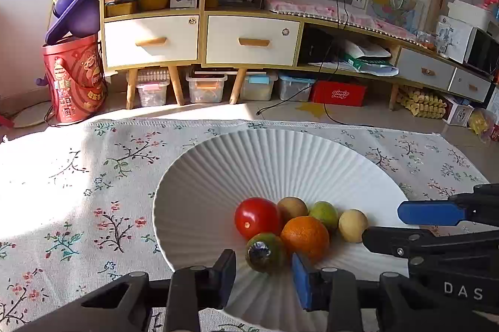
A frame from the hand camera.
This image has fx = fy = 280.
Q: If the camera were level and pointing due north, would the floral cloth @ x=63, y=199 be toward the east or west?
A: West.
Q: If a grasp were aimed at the exact centre of this view, on which side of the red bucket @ x=72, y=61 would the gripper close, right or left?
A: Right.
Q: Which side should I shove the red bucket @ x=72, y=61 from, right or left, so it slides out of the frame across the closer side edge?
A: Right.
